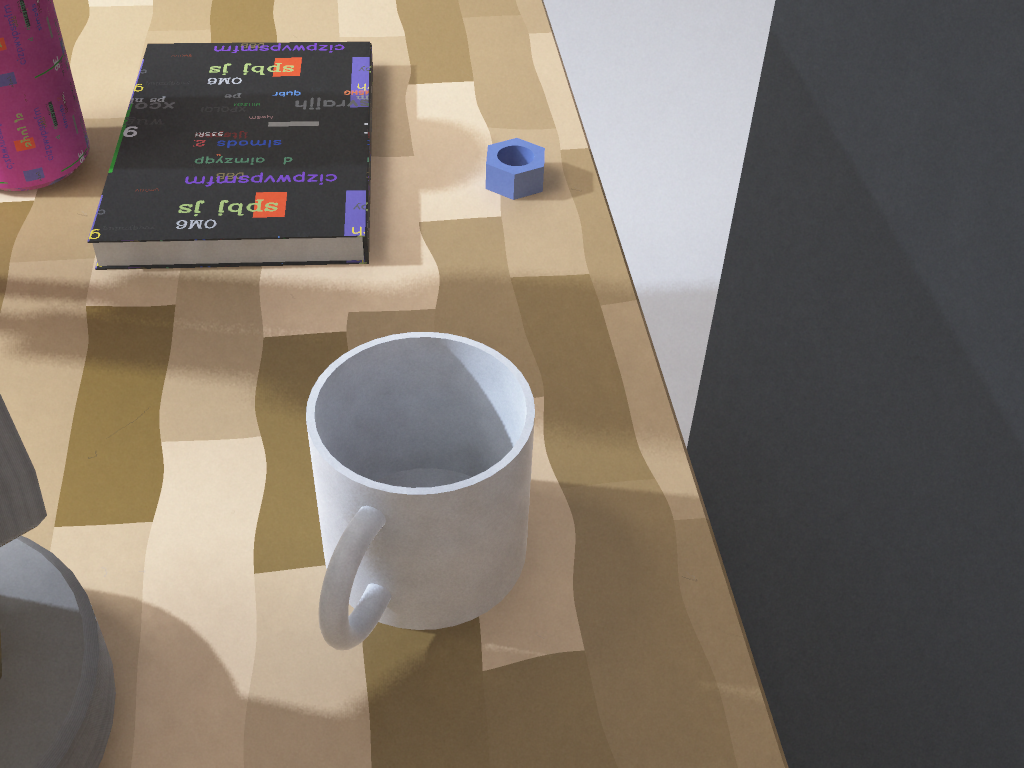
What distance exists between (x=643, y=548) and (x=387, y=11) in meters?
0.481

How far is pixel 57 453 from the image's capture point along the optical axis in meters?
0.503

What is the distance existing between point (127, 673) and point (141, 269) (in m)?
0.239

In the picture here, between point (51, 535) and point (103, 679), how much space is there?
9.4 centimetres

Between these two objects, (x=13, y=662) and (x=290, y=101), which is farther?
(x=290, y=101)

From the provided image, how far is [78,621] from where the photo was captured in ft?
1.316

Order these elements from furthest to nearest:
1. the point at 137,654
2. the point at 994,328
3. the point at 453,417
1. the point at 994,328
2. the point at 453,417
3. the point at 137,654

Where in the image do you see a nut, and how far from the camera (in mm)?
(515,168), 640 mm

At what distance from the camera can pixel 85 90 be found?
28.22 inches

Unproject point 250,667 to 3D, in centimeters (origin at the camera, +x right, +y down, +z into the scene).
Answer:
(-9.6, 10.5, 43.0)

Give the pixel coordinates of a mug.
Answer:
(419,440)

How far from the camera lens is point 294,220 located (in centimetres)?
59.8

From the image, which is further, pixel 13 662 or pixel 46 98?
pixel 46 98

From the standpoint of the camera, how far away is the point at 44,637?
39.6 cm

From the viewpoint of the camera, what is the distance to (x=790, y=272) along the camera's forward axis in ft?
3.746

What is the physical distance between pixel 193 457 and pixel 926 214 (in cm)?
58.6

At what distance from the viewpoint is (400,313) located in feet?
1.889

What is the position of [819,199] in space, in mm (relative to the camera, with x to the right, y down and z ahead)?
(278, -167, 1056)

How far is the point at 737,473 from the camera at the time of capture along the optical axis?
1.358 meters
